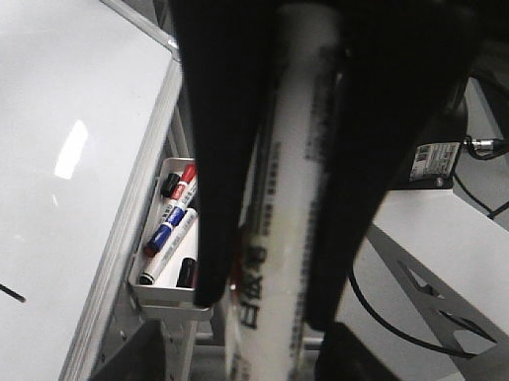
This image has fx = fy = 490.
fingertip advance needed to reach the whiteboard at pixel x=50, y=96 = 31 centimetres.
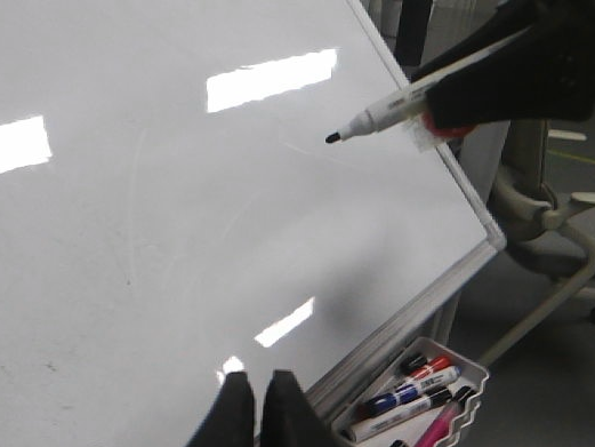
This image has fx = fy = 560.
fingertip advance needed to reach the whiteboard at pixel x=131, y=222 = 20 centimetres.
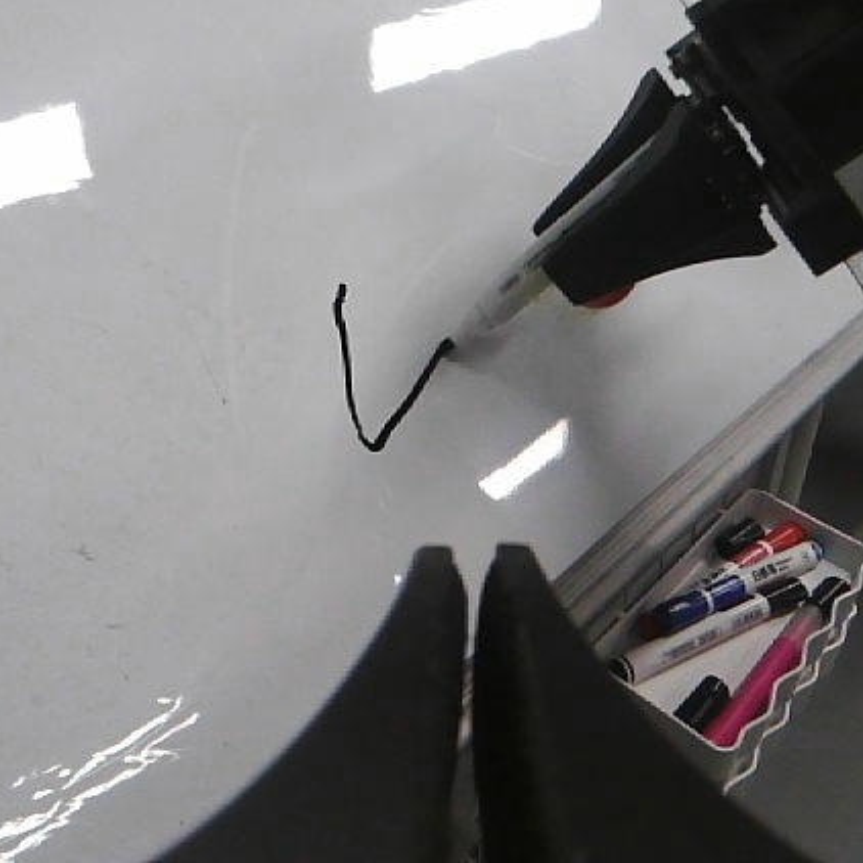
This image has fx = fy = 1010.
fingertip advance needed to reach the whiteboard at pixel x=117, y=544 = 13 centimetres.
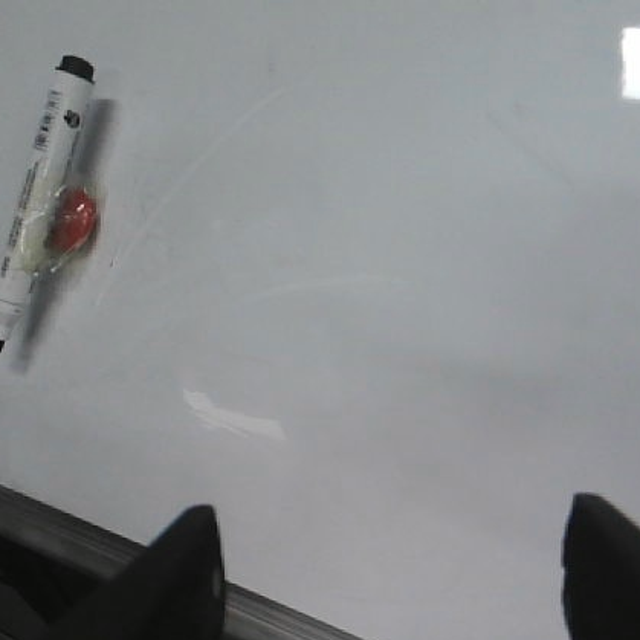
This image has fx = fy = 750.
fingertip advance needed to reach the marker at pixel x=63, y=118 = 23 centimetres.
